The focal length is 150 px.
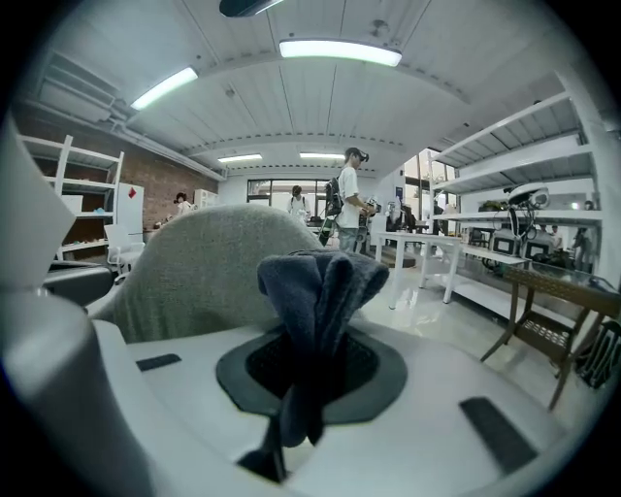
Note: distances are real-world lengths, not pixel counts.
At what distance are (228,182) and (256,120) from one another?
2.93 meters

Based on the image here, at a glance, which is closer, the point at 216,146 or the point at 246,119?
the point at 246,119

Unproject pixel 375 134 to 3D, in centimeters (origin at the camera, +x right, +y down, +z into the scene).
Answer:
(136.2, -240.8, 266.5)

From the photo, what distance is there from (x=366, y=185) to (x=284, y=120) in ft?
11.09

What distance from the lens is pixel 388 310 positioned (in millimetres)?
1372

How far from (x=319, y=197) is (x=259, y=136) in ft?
9.03

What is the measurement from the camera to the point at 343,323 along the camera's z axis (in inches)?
3.15

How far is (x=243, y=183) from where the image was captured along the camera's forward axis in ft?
15.14

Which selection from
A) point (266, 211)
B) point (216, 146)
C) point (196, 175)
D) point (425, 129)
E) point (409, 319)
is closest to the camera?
point (266, 211)

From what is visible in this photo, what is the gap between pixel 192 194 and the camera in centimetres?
354.6

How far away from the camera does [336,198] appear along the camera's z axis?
1.46 m

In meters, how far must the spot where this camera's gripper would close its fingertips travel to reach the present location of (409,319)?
1.55

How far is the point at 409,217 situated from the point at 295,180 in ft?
14.05

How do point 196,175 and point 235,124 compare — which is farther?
point 196,175

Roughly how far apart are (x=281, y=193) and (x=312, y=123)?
270.2 centimetres

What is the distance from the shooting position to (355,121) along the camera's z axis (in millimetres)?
2346

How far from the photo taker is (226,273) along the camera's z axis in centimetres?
16.4

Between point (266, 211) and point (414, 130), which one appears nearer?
point (266, 211)

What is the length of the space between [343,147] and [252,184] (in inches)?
126.44

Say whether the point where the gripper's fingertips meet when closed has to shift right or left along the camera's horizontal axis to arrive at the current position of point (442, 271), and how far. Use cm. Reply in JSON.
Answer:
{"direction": "right", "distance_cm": 218.2}

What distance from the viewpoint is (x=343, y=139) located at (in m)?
2.92

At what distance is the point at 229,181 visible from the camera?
4.54 m

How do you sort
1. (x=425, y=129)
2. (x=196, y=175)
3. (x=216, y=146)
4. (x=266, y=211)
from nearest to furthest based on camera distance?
(x=266, y=211), (x=425, y=129), (x=216, y=146), (x=196, y=175)

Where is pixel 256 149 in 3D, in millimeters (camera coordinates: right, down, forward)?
(-1581, -2573, 3450)

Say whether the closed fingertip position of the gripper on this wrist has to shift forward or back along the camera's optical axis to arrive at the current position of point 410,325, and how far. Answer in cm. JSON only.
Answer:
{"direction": "forward", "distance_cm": 97.6}

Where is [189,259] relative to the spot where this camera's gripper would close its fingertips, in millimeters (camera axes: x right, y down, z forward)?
(-166, -30, 60)

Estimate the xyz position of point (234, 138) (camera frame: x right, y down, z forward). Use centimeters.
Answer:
(-192.1, -251.2, 280.8)
